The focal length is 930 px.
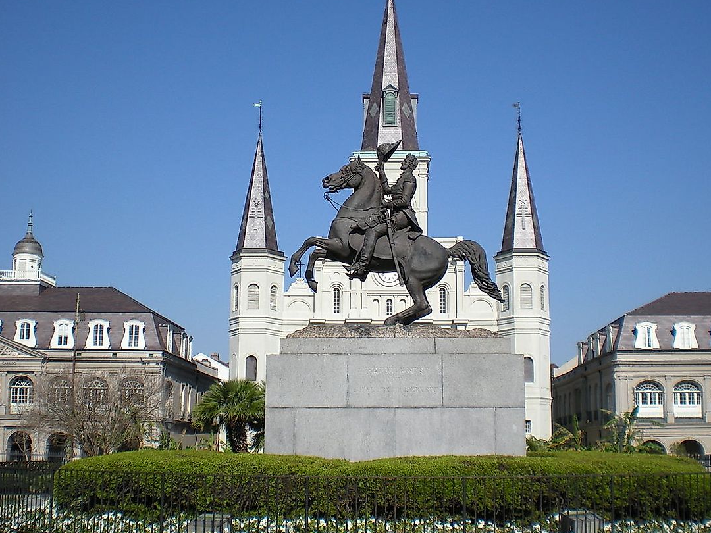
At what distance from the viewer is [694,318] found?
6846 cm

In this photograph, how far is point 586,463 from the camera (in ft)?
43.2

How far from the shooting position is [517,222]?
74.0m

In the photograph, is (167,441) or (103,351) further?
(103,351)

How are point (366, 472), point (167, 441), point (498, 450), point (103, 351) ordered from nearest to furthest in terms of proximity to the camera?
point (366, 472)
point (498, 450)
point (167, 441)
point (103, 351)

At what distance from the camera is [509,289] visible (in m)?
73.4

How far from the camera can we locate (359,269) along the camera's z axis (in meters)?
15.6

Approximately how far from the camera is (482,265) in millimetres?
16217

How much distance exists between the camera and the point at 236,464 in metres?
12.9

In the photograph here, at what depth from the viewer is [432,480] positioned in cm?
1190

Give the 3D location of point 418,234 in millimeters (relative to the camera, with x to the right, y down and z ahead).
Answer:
(1099, -558, 16144)

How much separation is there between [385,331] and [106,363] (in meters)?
53.7

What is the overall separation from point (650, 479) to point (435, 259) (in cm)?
528

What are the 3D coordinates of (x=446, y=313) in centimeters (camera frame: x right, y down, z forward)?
(712, 370, 7271)

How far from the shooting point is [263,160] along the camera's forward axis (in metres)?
76.8

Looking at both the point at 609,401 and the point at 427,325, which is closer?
the point at 427,325

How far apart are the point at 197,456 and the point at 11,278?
6535 cm

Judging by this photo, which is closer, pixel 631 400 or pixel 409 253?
pixel 409 253

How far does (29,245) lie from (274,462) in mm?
72673

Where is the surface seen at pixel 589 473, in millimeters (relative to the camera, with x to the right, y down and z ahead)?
(3140, 2777, 12386)

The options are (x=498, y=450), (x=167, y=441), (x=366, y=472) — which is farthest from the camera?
(x=167, y=441)

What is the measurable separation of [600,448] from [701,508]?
18.2 meters

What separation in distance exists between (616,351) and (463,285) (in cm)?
1307
